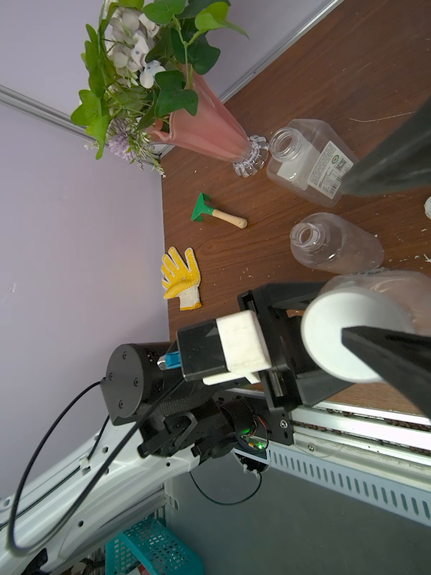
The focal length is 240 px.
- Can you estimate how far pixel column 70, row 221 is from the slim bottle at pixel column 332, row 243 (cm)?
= 61.0
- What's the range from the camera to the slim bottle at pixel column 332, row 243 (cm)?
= 27.6
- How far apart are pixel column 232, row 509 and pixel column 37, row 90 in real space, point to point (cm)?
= 104.9
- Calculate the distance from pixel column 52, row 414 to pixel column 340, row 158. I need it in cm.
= 72.6
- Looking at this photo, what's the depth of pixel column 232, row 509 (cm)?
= 54.7
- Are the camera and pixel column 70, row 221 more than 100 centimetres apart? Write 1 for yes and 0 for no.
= 0
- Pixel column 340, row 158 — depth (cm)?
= 34.2
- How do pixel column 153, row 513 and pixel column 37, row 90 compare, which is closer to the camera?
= pixel column 37, row 90
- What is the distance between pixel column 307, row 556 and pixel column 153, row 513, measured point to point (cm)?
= 46.8
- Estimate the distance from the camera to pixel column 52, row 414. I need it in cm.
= 56.0
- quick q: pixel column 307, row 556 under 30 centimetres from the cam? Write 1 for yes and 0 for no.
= 0
